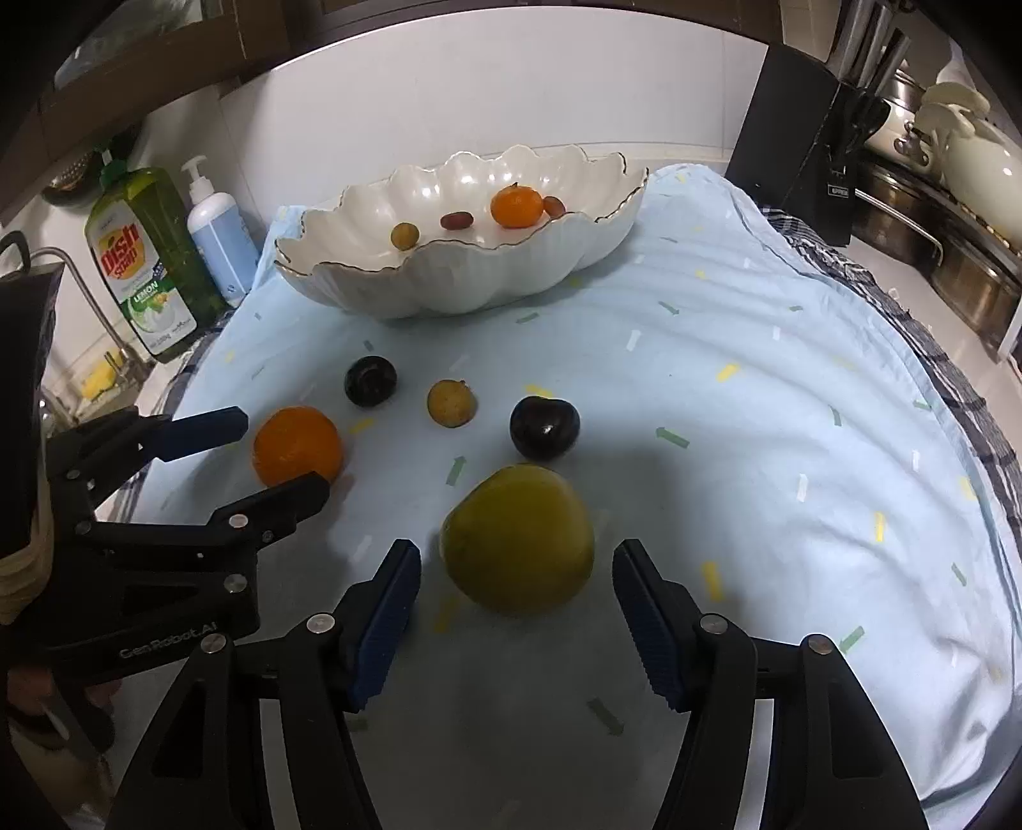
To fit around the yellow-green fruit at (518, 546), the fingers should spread 4.4 centimeters.
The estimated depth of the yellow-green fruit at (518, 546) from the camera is 10.3 centimeters.
